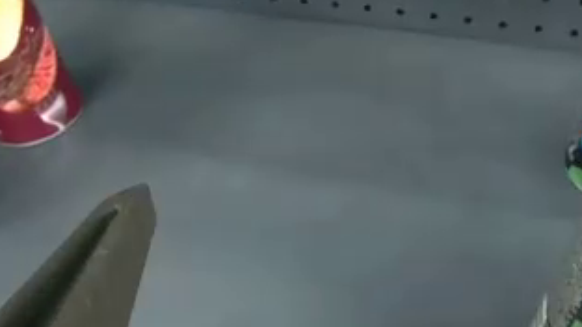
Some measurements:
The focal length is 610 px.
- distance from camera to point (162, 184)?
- Roughly 36.4 centimetres from the viewpoint.
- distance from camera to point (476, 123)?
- Roughly 37.9 centimetres from the viewpoint.
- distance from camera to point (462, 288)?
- Roughly 29.2 centimetres from the viewpoint.
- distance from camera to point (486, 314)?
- Roughly 28.1 centimetres from the viewpoint.
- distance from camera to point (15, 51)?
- Roughly 35.9 centimetres from the viewpoint.
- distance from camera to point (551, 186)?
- Roughly 33.5 centimetres from the viewpoint.
